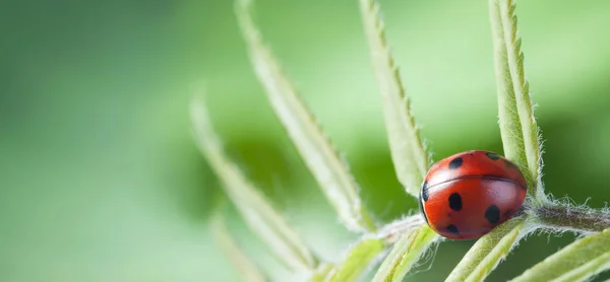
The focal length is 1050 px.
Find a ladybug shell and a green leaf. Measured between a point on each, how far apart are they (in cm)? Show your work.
Ladybug shell: at (471, 194), depth ≈ 6.3 cm
Green leaf: at (249, 198), depth ≈ 7.4 cm
Difference in the image plane ≈ 1.4 cm
Depth difference = 7.4 - 6.3 = 1.1 cm
Total distance = sqrt(difference in the image plane^2 + depth difference^2) = sqrt(1.4^2 + 1.1^2) = 1.8 cm
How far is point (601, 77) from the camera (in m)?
0.095
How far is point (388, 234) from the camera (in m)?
0.062
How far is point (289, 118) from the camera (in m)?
0.067
